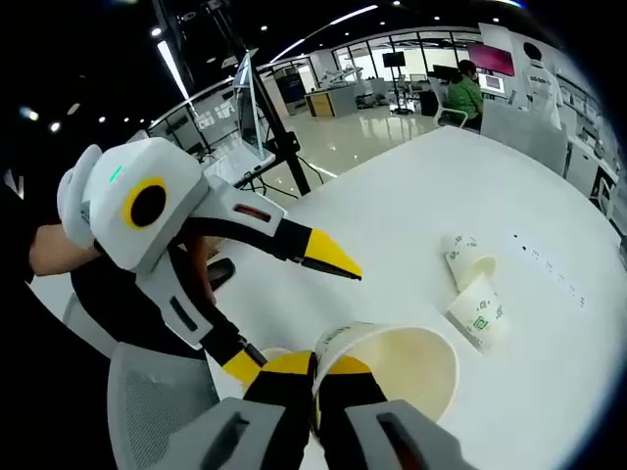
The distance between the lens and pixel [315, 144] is 293.0 centimetres.
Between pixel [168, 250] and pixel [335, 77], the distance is 507.1 centimetres.
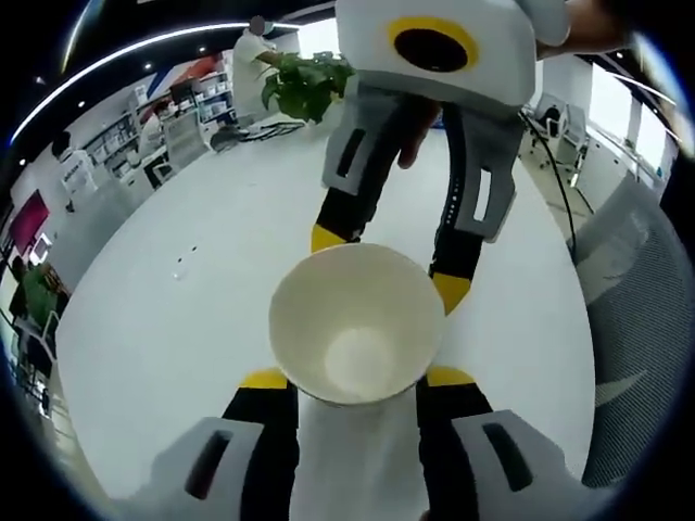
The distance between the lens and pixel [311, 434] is 15.0 centimetres.
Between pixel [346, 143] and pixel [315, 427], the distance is 20.8 centimetres.
